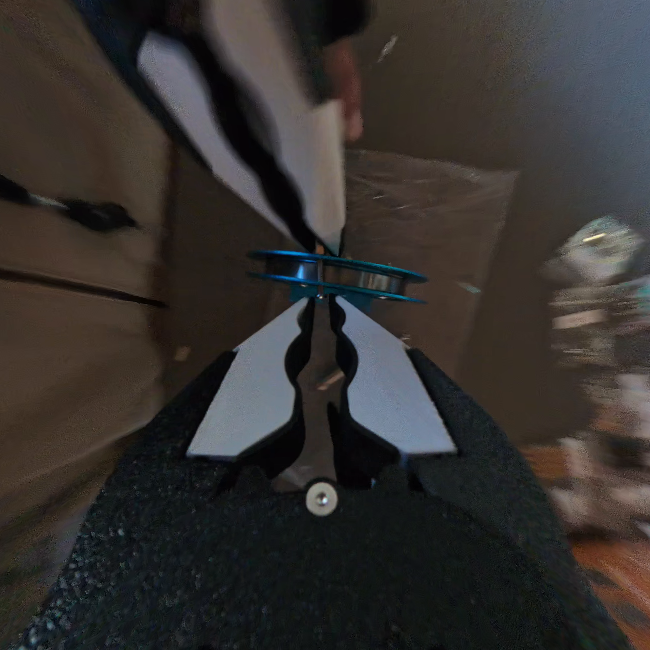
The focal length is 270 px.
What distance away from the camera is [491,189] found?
22.4 cm

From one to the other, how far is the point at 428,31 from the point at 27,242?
345 millimetres

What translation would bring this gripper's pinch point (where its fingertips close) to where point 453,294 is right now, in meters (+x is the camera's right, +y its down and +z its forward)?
(0.111, -0.011, 0.080)

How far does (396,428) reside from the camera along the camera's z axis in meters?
0.069

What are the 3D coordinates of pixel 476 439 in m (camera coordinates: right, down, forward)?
(0.037, 0.028, 0.066)

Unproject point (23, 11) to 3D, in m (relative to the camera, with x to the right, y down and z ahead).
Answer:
(-0.190, -0.198, 0.172)

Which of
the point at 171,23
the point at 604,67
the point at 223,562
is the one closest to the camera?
the point at 223,562

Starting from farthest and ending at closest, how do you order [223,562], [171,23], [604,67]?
[604,67] → [171,23] → [223,562]

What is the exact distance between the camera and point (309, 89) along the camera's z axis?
0.275 feet

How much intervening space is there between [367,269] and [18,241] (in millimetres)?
230

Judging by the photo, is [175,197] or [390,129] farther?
[175,197]

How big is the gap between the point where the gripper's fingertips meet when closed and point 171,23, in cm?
11.8

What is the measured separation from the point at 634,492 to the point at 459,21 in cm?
40.3

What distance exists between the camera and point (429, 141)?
0.230 meters

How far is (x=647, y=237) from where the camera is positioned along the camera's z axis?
8.21 inches

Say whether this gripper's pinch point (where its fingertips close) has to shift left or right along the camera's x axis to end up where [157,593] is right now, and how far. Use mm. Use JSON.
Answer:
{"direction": "left", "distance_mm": 24}

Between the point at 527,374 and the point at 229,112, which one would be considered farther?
the point at 527,374

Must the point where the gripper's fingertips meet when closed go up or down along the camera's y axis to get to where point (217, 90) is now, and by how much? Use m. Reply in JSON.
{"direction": "up", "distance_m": 0.071}

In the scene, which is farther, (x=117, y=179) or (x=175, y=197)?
(x=175, y=197)

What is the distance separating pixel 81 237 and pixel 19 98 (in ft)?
0.283

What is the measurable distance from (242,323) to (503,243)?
23.8 cm

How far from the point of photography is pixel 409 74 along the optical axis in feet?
0.754

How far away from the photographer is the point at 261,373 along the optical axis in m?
0.085

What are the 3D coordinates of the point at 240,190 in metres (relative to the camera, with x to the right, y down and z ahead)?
(-0.038, -0.060, 0.123)

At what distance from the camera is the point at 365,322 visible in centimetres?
11.0

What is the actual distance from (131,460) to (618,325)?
12.41 inches

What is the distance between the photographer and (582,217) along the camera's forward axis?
0.215 metres
